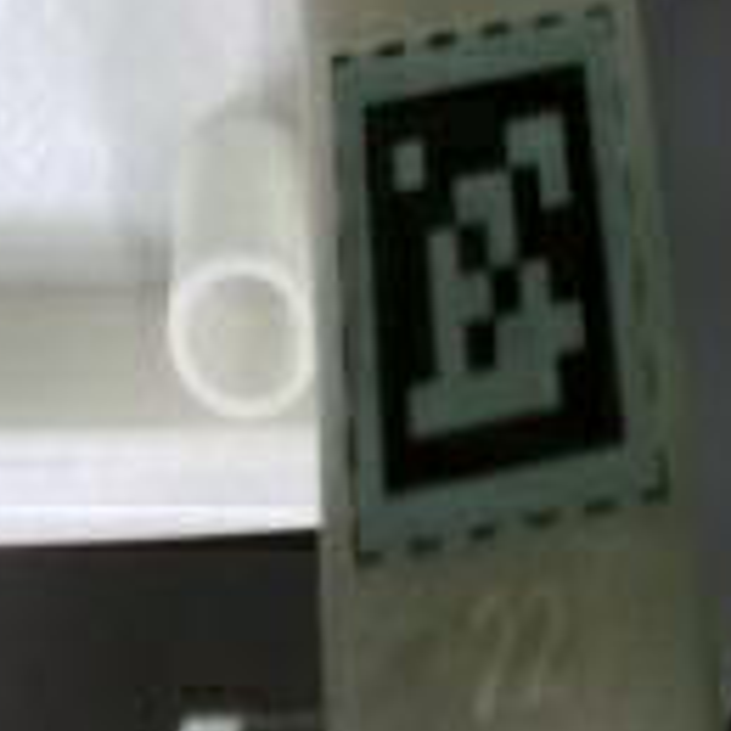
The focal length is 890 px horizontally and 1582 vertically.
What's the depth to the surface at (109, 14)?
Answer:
approximately 19.4 centimeters
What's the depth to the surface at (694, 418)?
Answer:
approximately 27.5 centimeters
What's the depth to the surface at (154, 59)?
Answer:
approximately 20.0 centimeters
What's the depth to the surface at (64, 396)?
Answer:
approximately 22.5 centimeters
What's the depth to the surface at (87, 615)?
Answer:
approximately 30.9 centimeters
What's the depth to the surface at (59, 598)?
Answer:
approximately 30.2 centimeters
